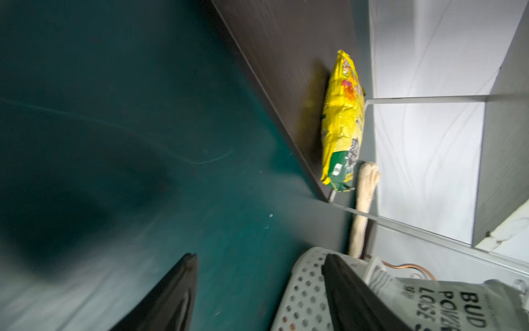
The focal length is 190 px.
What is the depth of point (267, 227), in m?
0.190
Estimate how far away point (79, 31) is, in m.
0.075
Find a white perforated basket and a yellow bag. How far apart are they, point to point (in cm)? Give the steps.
White perforated basket: pixel (302, 313), depth: about 20.7 cm
Yellow bag: pixel (342, 120), depth: about 20.7 cm
Offset across the image: about 20.7 cm
Depth offset = 20.7 - 20.7 = 0.0 cm
Straight-line distance = sqrt(offset across the image^2 + depth offset^2) = sqrt(20.7^2 + 0.0^2) = 20.7 cm
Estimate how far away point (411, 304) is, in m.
0.196
